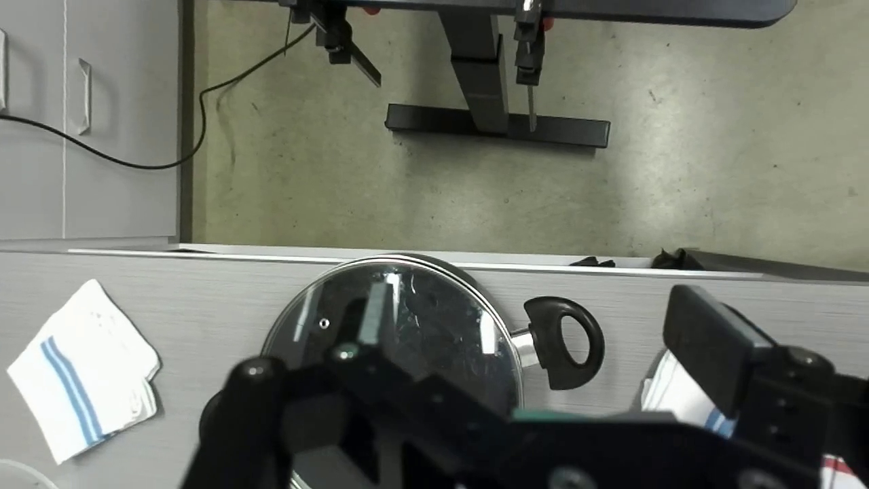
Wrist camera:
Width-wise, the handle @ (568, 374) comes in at 6 cm.
